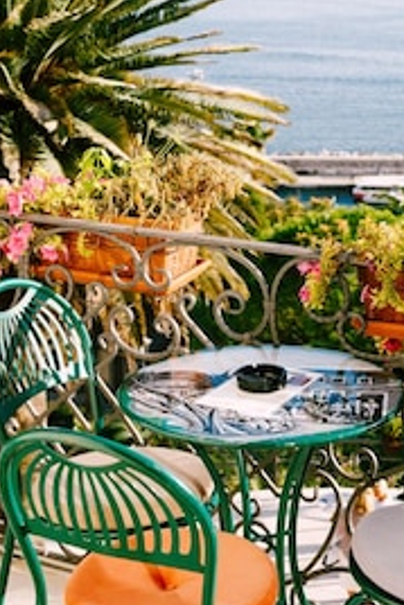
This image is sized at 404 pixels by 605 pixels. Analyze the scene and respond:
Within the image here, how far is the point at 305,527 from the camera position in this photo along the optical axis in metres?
14.1

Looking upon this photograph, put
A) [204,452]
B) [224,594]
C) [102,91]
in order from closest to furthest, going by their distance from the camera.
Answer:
1. [224,594]
2. [204,452]
3. [102,91]

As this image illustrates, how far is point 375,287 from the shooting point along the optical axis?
331 cm

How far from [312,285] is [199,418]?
22.9 inches

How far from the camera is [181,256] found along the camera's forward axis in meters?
3.97

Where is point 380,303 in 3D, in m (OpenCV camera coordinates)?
(0.48, 0.00, 3.28)

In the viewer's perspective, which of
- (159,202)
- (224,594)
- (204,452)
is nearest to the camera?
(224,594)

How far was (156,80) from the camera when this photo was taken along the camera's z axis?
12097mm

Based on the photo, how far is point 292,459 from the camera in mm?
3103

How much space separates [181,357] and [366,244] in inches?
24.4

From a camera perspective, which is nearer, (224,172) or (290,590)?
(290,590)

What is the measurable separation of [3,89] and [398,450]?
12534 mm

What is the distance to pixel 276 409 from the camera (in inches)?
119

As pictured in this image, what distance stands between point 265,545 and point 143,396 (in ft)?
3.22

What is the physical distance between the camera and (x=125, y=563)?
9.05 feet

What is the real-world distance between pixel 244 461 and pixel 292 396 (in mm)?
394

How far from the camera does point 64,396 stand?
12.5 feet

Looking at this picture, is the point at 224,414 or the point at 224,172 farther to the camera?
the point at 224,172

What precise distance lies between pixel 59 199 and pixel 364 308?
46.0 inches

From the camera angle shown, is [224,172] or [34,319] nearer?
[34,319]

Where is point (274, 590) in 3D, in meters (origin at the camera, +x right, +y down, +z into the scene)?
(0.16, 0.61, 2.70)

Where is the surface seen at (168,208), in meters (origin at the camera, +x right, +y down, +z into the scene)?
(-0.11, -0.31, 4.03)

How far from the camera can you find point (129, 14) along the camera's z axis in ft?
38.8
